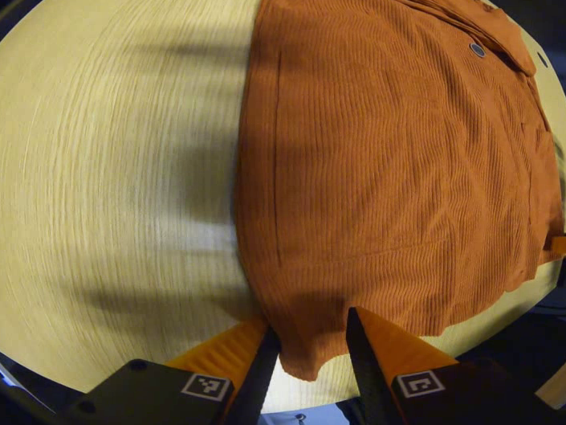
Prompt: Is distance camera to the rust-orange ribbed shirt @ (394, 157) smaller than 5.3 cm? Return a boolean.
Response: false

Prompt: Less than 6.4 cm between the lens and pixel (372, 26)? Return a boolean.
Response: false

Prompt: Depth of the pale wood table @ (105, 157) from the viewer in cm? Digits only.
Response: 10.6

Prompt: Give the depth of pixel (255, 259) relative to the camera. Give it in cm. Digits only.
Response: 12.2

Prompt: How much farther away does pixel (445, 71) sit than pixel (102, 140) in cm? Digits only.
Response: 3.4

